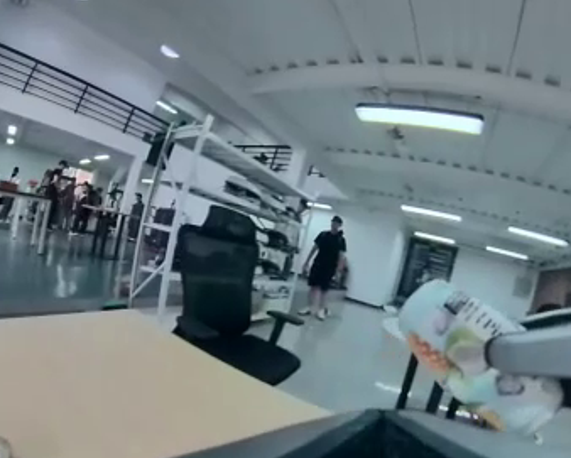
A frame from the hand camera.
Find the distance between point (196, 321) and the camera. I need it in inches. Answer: Roughly 40.4 inches from the viewpoint.
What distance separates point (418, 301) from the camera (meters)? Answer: Roughly 0.171 meters from the viewpoint.
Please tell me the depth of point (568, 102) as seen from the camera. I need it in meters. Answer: The depth is 1.086 meters.
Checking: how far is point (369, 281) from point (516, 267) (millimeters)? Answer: That's roughly 3146 millimeters.
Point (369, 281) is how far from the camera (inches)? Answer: It's roughly 194.5 inches from the lens.
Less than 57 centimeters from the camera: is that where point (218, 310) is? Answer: no
